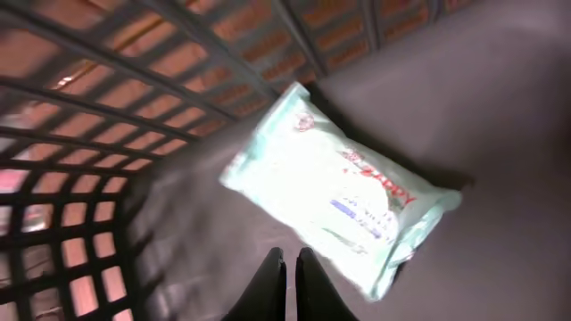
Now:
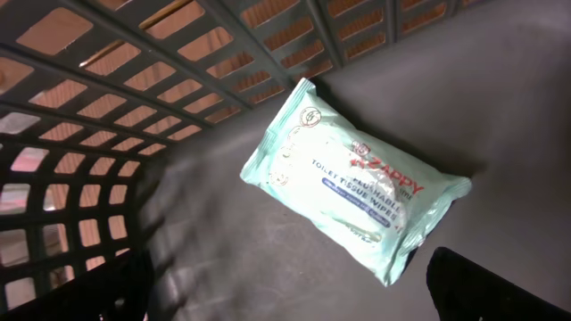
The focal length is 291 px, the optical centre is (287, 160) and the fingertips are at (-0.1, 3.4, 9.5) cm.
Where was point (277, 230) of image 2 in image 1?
[267, 244]
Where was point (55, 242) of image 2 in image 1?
[38, 263]
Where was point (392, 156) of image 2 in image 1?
[384, 165]
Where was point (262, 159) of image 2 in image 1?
[249, 163]
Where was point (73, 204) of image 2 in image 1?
[57, 224]
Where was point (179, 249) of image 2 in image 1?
[169, 264]
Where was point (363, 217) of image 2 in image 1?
[354, 227]
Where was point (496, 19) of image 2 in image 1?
[481, 23]
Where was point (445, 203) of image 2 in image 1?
[436, 216]
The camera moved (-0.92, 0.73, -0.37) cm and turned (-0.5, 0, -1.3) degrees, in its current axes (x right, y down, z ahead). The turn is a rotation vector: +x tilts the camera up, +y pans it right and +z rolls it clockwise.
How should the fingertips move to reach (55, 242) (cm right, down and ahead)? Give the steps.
In image 1: (38, 263)
Lens distortion: small
Without the rotation = (38, 263) rotated by (0.5, 0, 1.3) degrees = (36, 255)
Parallax in x = 36 − 55 = -19 px
Pixels from centre = 36 − 287 = -251 px
Depth = (focal length × move right − pixels from centre × move ahead) / parallax = (291 × (-0.92) − (-251) × (-0.37)) / (-19) = (-267.72 − 92.87) / (-19) = -360.59 / (-19) = 19.0 cm
Right of the camera ≈ -15.4 cm
Down from the camera ≈ 5.4 cm
Offset = (right, down, depth) − fingertips = (-15.4, 5.4, 19.0) − (-0.1, 3.4, 9.5) = (-15.3, 2.0, 9.5) cm
Between the fingers? no
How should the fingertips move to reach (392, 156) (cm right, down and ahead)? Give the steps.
In image 1: (384, 165)
Lens distortion: small
Without the rotation = (384, 165) rotated by (0.5, 0, 1.3) degrees = (384, 165)
Parallax in y = 165 − 156 = 9 px, too small to triangulate
Depth ≈ 17.1 cm
Right of the camera = (x − centre x) × depth / focal length = (392 − 287) × 17.1 / 291 = 6.2 cm
Down from the camera = (y − centre y) × depth / focal length = (156 − 160) × 17.1 / 291 = -0.2 cm
Offset = (right, down, depth) − fingertips = (6.2, -0.2, 17.1) − (-0.1, 3.4, 9.5) = (6.3, -3.6, 7.6) cm
Between the fingers? no
